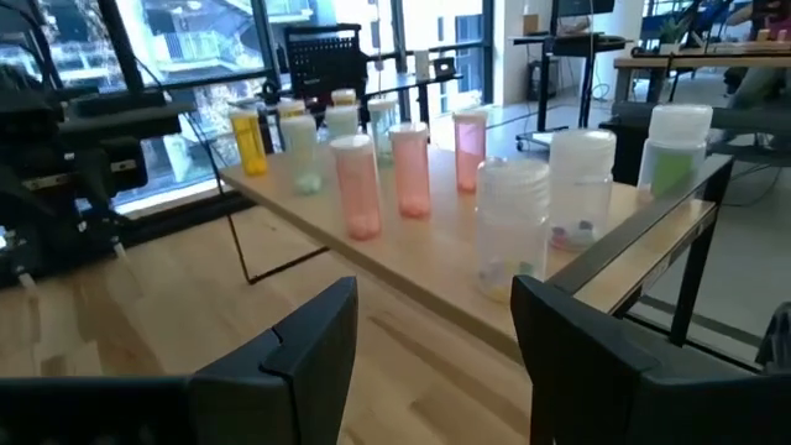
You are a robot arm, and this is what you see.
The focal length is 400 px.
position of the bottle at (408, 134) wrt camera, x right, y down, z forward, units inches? 0.1, -2.2, 9.9
